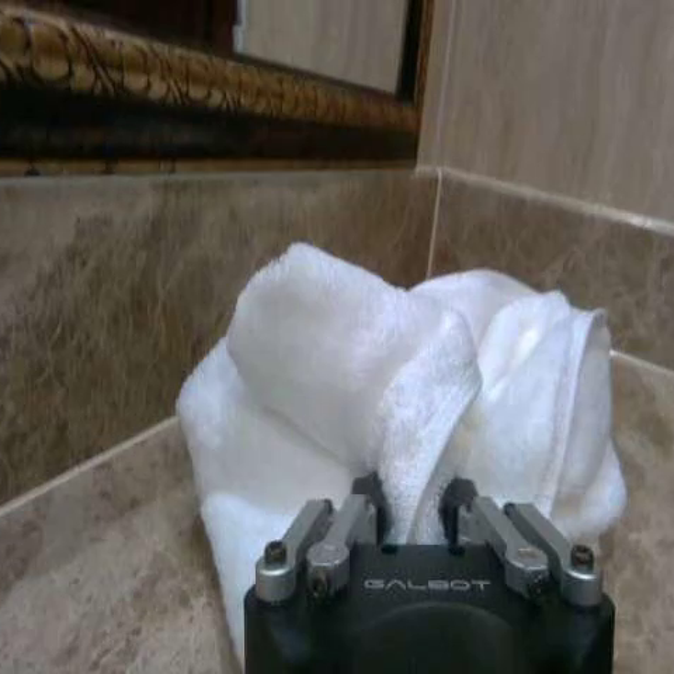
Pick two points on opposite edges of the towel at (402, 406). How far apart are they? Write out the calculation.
Physical size ~ 21.7 cm
Endpoints: (195, 479), (607, 334)
Apparent size = sqrt((607 - 195)**2 + (479 - 334)**2) = 437 px
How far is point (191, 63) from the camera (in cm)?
25.9
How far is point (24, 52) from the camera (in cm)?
19.5
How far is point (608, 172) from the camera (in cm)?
51.6
